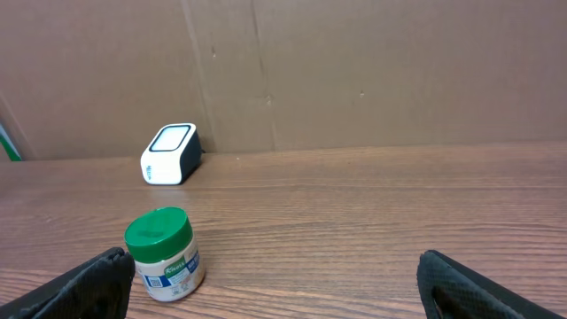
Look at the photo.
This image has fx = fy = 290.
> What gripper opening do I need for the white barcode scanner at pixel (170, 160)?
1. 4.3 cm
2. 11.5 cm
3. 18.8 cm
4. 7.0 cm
2
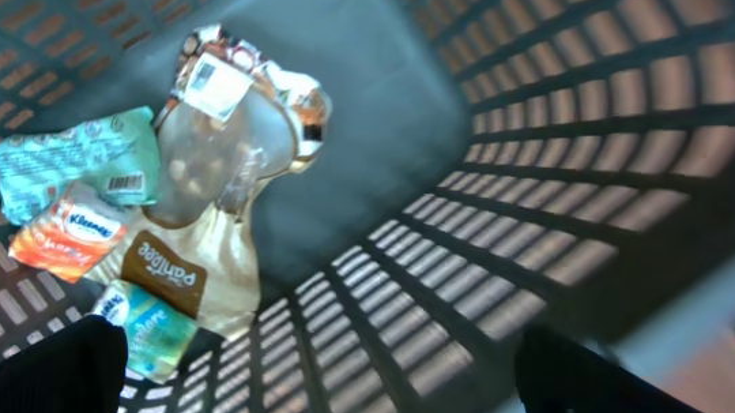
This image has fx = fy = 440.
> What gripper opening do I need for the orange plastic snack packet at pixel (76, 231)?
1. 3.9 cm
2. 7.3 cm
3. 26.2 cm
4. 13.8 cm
2
